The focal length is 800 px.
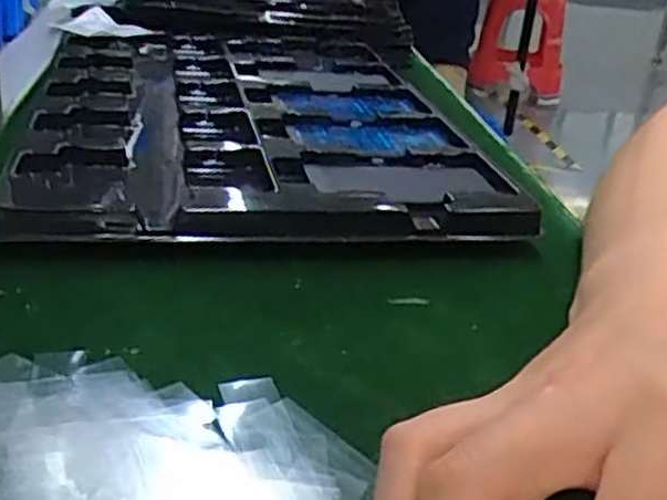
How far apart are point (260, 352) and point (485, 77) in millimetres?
2618

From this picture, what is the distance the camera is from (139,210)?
312mm

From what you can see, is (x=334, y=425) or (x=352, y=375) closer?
(x=334, y=425)

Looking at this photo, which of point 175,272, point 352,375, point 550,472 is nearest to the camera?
point 550,472

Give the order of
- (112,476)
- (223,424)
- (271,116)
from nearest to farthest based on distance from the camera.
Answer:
1. (112,476)
2. (223,424)
3. (271,116)

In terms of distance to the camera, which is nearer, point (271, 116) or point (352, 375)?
point (352, 375)

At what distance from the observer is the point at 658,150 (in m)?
0.355

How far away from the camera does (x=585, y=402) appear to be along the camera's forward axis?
0.185 metres

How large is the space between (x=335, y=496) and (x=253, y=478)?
2.3 cm

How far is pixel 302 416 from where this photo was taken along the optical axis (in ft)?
0.790

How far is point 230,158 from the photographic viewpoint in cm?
37.6

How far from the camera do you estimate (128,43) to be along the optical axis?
554mm

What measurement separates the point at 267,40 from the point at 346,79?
0.093 m

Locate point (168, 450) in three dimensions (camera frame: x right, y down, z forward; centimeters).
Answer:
(-4.6, 5.6, 22.0)

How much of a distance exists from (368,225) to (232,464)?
0.454 ft

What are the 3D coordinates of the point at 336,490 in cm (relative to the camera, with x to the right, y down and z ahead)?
(0.1, 6.5, 21.5)

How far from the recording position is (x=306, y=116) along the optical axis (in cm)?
44.1

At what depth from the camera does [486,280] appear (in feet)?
1.109

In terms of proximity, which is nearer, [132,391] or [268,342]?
[132,391]

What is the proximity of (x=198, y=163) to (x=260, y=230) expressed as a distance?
0.072 m

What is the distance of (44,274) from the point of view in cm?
29.4

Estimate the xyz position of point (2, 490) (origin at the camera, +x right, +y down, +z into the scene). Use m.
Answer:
(-0.084, 0.061, 0.201)

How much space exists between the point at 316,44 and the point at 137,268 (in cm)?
33.5
